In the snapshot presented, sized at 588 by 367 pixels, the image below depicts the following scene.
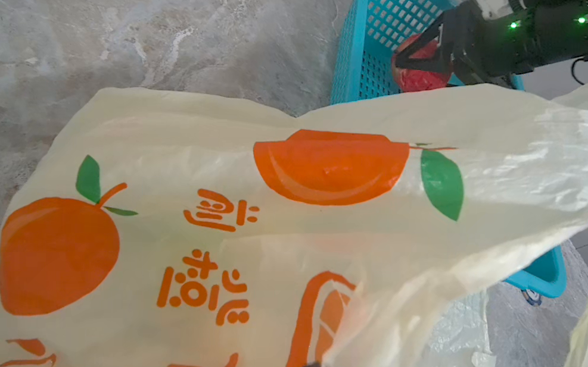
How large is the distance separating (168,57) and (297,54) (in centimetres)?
15.8

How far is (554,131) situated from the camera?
0.424 ft

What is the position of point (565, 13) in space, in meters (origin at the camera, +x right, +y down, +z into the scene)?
(0.219, -0.128, 0.300)

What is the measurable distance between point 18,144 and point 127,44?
0.12 m

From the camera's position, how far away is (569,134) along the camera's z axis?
128 mm

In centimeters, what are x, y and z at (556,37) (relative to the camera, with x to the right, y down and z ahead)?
(21.7, -11.3, 31.0)

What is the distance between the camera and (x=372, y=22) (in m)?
0.55

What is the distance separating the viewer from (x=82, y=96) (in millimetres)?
325

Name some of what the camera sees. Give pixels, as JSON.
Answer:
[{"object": "bag", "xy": [194, 247]}]

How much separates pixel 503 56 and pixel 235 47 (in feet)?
0.88

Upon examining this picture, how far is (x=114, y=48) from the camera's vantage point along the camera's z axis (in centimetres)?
35.6

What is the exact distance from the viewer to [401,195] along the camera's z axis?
129 millimetres

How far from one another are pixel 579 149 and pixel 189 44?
1.176 feet

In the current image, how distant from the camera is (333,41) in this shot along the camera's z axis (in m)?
0.52

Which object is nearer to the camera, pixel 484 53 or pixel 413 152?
pixel 413 152

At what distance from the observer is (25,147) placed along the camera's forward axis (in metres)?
0.29

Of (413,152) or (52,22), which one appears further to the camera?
(52,22)
